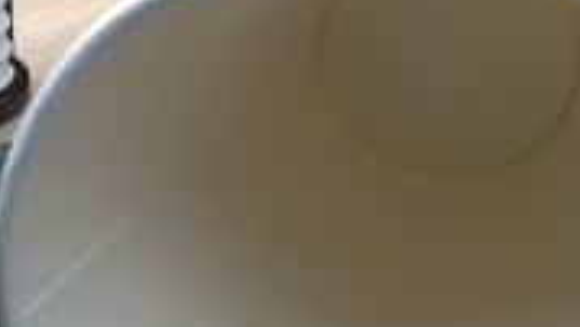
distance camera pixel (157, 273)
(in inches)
About 3.3 in
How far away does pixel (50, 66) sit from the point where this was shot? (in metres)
About 0.440 m
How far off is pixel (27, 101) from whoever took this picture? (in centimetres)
About 39.3 cm
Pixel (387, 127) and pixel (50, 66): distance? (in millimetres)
About 366 mm
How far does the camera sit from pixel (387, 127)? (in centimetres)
About 11.7 cm
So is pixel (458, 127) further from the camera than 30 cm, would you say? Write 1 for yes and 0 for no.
0
